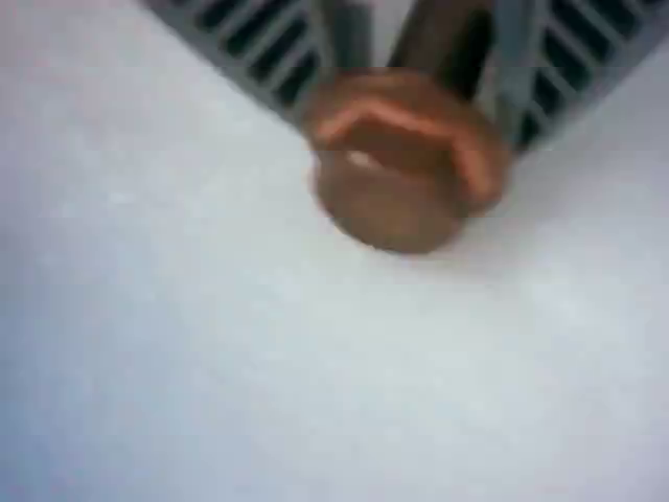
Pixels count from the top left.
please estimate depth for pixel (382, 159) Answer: About 2.6 inches
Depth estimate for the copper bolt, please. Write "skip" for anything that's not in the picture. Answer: About 2.6 inches
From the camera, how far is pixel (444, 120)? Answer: About 2.6 inches
